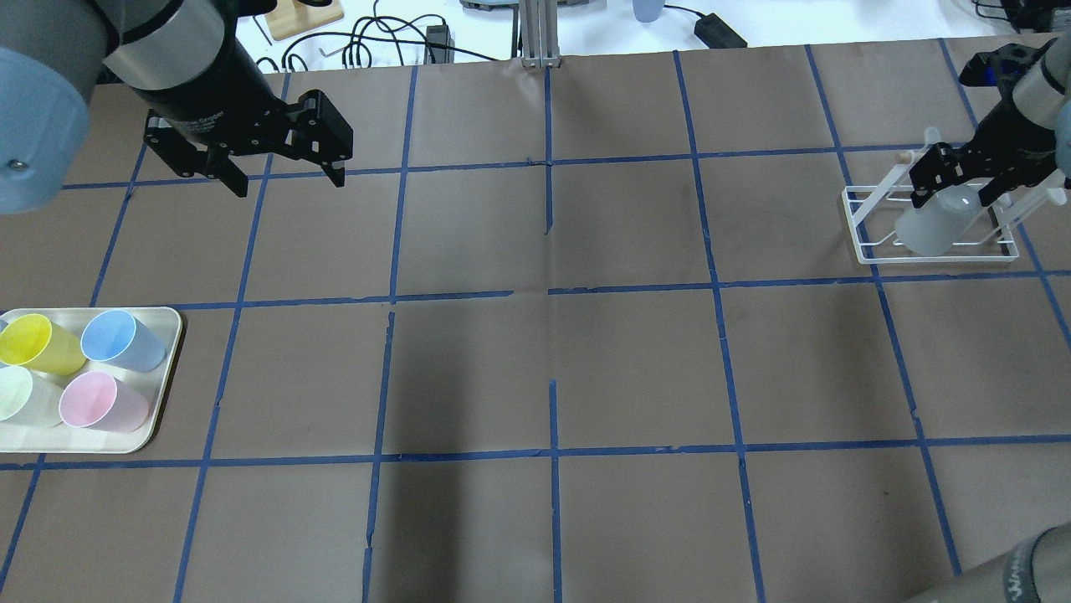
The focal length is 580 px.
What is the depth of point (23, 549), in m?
0.769
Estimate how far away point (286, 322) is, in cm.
88.4
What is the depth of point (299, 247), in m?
0.944
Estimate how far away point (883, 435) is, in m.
0.773
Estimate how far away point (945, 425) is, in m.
0.772
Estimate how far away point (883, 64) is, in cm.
103.0
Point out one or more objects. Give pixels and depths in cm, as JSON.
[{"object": "yellow plastic cup", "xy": [29, 340], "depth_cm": 84.4}, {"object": "black power adapter", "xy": [714, 33], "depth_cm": 115.5}, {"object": "pale green plastic cup", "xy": [28, 398], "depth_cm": 77.9}, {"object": "blue plastic cup", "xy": [114, 337], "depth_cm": 84.9}, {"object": "blue cup on desk", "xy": [647, 11], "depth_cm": 118.6}, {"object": "beige plastic tray", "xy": [15, 437], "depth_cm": 83.0}]
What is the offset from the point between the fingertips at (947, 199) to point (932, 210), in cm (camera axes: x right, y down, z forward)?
-2.5, 1.5, -0.8
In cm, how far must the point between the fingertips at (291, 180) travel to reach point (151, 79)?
18.6
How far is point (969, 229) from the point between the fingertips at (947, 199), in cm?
18.8
